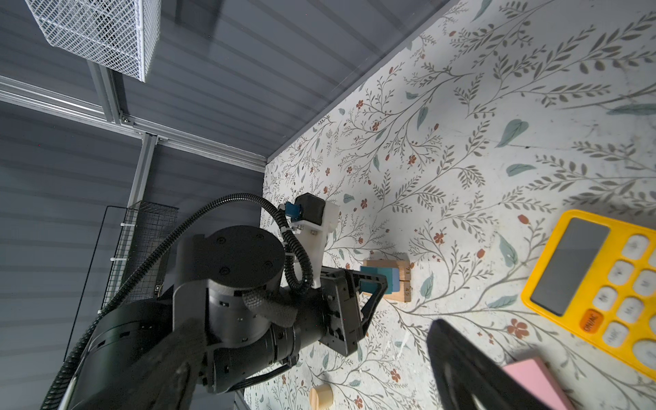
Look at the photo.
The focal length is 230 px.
Going sideways from the right border of the picture to the tan cylinder at (319, 392), would the path cross the pink block at (529, 372)'s horizontal position? yes
Suppose someone stood far beyond both objects, looking straight back toward the camera. Which would be farther from them, the yellow calculator or the tan cylinder at (319, 392)? the yellow calculator
Suppose a straight sweep across the picture passes the pink block at (529, 372) and then the tan cylinder at (319, 392). Does it end on the left or right side? left
If the goal is to get the yellow calculator nearer the photo's vertical midline, should I tap its right or left side? right
With the picture turned half a revolution, where would the yellow calculator lie relative to the gripper, left or right? left
If you convert top-origin pixel y to y-up coordinates using y' = height - y, which has the larger y', the tan cylinder at (319, 392) or the yellow calculator? the yellow calculator
